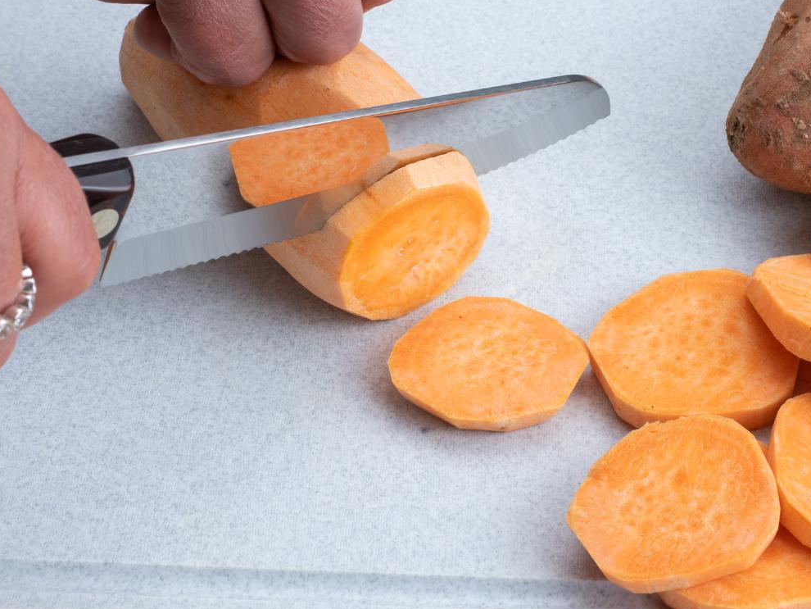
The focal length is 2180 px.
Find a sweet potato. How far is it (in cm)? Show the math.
Pixel: (360, 228)
Endpoints: (124, 31), (465, 267)
Span in the image = √((465 - 124)² + (267 - 31)²) = 415 px
Real span ≈ 10.8 cm
Depth = focal length × real span / span in the image = 2180 × 10.8 / 415 = 56.7 cm
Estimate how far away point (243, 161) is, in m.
0.559
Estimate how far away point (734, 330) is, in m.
0.566
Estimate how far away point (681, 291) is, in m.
0.576
